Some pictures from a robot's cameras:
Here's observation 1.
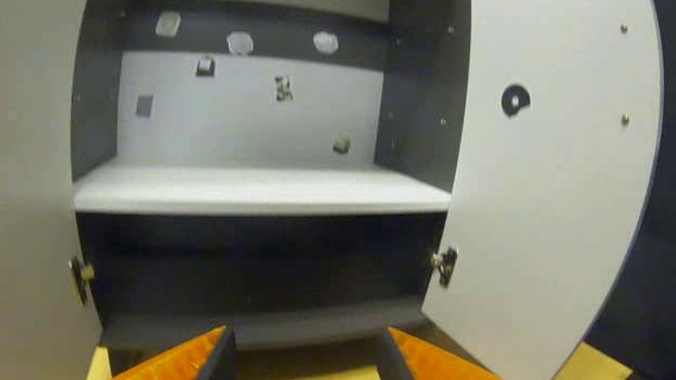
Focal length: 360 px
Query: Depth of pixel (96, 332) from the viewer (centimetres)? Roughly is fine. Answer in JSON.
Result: {"value_cm": 29}
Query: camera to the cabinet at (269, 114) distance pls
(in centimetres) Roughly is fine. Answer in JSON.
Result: {"value_cm": 59}
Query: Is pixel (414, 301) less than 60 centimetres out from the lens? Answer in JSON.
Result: {"value": true}
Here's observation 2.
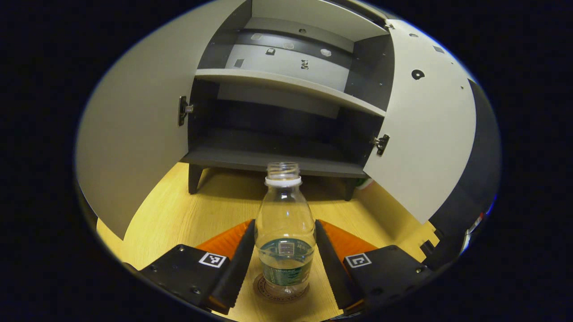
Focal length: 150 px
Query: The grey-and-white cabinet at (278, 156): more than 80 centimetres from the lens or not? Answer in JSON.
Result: {"value": false}
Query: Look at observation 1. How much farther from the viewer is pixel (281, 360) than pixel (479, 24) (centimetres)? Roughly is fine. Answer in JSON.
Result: {"value_cm": 9}
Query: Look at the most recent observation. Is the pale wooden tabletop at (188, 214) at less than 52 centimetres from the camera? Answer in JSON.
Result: {"value": true}
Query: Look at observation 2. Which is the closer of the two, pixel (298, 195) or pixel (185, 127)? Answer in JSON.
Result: {"value": "pixel (298, 195)"}
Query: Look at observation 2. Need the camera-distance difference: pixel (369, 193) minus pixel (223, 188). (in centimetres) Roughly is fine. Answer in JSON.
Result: {"value_cm": 10}
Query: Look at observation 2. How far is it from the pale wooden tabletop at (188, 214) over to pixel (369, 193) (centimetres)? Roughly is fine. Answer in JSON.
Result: {"value_cm": 56}
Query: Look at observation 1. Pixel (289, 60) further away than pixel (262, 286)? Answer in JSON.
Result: {"value": true}
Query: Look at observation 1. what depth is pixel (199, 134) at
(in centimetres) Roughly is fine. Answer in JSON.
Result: {"value_cm": 57}
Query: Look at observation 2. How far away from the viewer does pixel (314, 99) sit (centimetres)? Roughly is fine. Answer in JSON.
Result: {"value_cm": 48}
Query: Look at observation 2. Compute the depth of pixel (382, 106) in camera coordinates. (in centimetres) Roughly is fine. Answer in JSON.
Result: {"value_cm": 30}
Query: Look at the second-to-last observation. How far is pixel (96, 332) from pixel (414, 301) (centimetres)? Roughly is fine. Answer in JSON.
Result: {"value_cm": 42}
